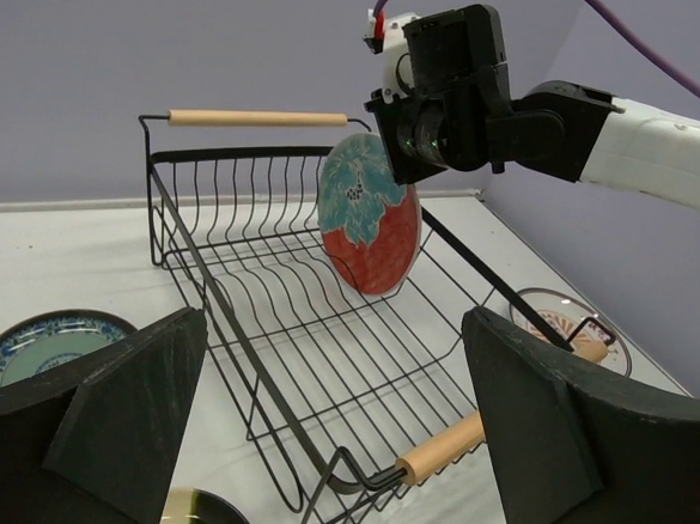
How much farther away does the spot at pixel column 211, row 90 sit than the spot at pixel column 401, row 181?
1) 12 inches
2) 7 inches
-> 2
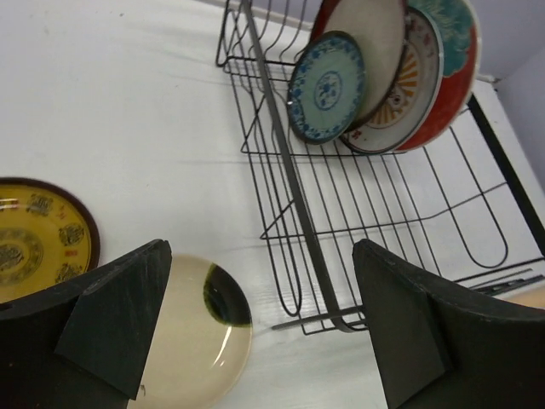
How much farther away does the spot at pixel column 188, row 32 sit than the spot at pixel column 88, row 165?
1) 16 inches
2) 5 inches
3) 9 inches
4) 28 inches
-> 2
